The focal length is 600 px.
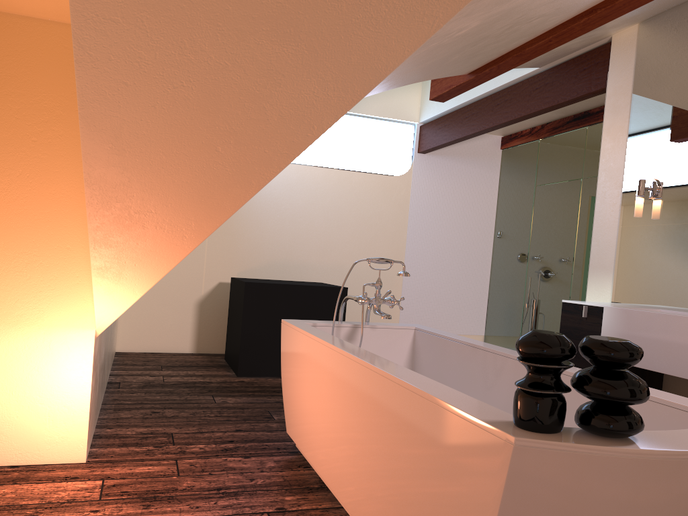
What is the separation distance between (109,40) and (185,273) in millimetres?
4519

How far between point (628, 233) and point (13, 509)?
3.33 meters

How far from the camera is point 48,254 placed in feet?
8.38

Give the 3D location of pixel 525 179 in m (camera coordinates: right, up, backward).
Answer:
(1.90, 1.08, -6.23)

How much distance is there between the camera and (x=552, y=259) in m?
5.72

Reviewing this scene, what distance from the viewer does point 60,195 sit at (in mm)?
2559

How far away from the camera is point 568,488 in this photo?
1191 mm

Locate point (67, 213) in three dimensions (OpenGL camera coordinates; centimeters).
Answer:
(-119, 30, -257)

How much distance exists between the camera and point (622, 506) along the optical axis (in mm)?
1195

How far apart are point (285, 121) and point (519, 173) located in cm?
526

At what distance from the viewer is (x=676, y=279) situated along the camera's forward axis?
3133 millimetres

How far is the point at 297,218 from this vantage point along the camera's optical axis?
5.98m

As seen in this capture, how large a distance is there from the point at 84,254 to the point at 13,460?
0.94 meters

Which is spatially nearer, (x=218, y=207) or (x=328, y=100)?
(x=328, y=100)

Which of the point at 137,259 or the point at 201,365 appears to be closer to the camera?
the point at 137,259

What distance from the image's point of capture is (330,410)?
2305 millimetres

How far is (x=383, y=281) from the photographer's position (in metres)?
6.32

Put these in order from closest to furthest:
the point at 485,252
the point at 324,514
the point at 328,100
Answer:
1. the point at 328,100
2. the point at 324,514
3. the point at 485,252

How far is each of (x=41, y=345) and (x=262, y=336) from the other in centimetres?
233

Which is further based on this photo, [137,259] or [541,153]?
[541,153]

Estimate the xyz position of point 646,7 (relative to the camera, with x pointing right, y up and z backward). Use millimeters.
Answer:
(1536, 1394, -3021)

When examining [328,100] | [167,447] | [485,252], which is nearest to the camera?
[328,100]

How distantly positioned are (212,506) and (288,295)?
264 cm
